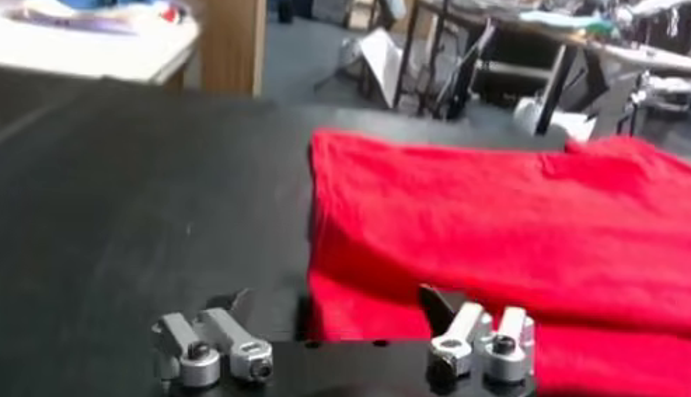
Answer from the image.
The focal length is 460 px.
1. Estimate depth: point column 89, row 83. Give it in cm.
Somewhere near 50.5 cm.
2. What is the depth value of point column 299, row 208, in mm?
Somewhere near 352 mm.
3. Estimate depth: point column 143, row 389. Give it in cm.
Its depth is about 19.6 cm.
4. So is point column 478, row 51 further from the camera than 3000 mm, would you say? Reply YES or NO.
NO
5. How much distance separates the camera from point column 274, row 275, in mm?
Somewhere near 279 mm.
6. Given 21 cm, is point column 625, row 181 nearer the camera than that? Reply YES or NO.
NO
